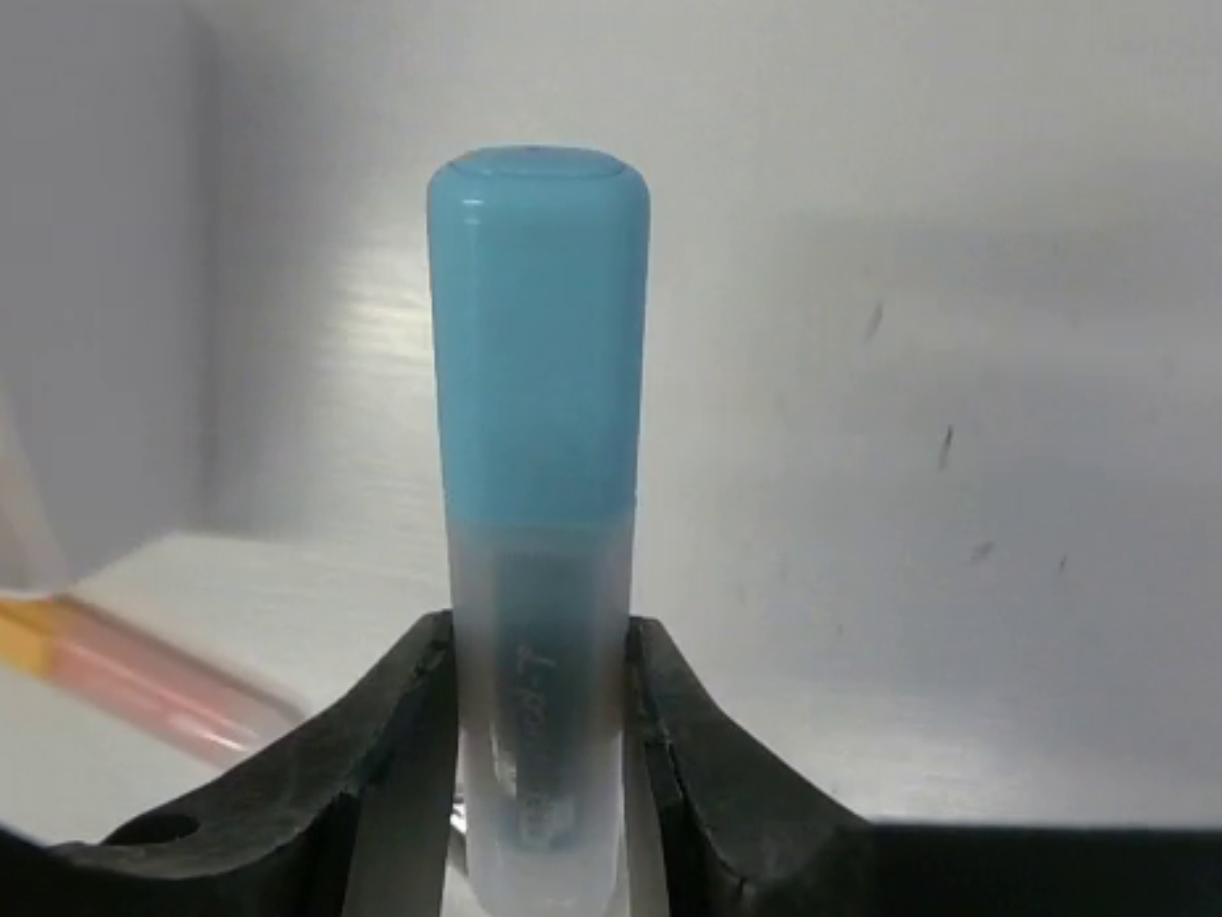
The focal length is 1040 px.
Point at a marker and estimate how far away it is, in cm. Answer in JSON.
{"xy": [538, 227], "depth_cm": 10.6}
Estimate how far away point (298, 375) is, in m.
0.290
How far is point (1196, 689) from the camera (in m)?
0.272
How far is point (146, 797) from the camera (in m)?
0.323
